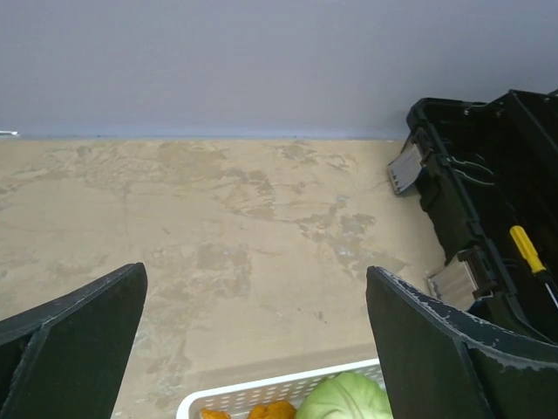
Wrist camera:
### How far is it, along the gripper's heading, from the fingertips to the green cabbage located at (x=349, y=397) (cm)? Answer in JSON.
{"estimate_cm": 1.5}

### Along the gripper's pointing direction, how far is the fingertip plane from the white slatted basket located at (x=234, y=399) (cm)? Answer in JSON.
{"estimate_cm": 2.4}

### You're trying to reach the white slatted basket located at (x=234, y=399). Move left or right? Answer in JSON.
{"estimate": "left"}

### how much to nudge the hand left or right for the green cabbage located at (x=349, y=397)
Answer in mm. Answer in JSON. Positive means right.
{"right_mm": 72}

